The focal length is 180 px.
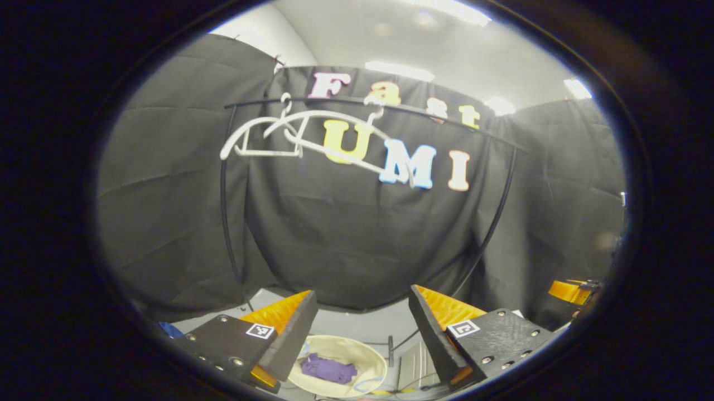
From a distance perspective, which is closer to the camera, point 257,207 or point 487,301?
point 487,301

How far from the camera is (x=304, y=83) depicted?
1.044m

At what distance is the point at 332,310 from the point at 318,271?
0.367 m

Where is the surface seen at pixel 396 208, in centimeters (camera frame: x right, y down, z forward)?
(24.8, 3.6, 112.2)

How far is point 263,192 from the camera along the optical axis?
1064mm

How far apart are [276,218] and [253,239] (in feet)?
0.852

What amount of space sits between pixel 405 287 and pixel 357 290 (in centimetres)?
40.2

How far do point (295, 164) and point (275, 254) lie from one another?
28.22 inches

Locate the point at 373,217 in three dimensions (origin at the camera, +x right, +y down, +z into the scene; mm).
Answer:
(96, 99, 1118)

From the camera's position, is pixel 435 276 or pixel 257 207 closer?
pixel 257 207

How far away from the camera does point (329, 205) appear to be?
1.108 metres

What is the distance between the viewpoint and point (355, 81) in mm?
1056

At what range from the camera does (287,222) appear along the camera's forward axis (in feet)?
3.601

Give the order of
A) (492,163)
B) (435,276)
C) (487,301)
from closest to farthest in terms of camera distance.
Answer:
(487,301) < (492,163) < (435,276)

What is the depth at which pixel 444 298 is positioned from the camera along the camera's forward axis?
0.362 ft

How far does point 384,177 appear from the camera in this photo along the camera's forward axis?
110.5 centimetres

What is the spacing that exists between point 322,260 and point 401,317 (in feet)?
2.638

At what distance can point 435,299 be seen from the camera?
0.111 m

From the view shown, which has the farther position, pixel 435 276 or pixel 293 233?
pixel 435 276

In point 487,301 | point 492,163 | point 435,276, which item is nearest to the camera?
point 487,301

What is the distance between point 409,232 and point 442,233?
285 millimetres

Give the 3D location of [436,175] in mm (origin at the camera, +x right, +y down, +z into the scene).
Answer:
(530, -215, 1110)

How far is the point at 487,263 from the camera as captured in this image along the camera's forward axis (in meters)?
0.794
